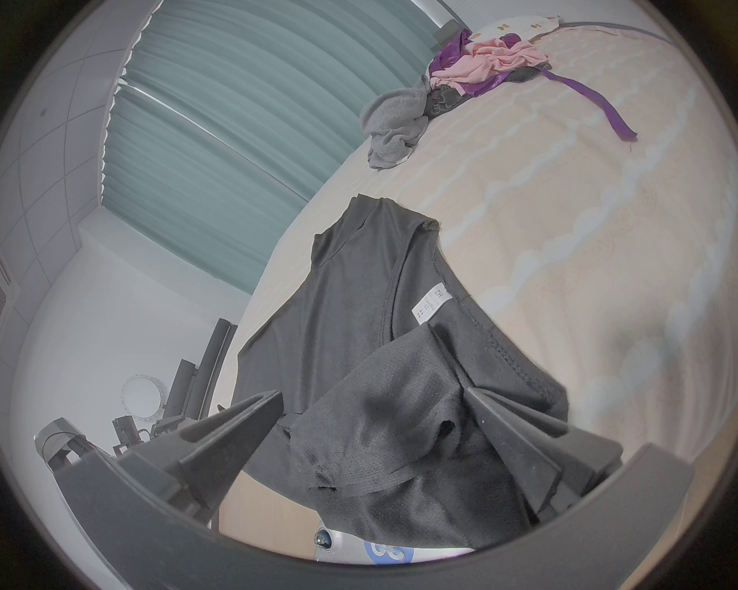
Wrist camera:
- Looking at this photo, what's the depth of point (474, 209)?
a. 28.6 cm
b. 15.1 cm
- b
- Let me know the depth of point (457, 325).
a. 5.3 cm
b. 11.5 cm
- b
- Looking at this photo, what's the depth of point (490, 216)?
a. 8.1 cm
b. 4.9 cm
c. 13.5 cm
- c
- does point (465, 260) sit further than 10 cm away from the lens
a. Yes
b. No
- a
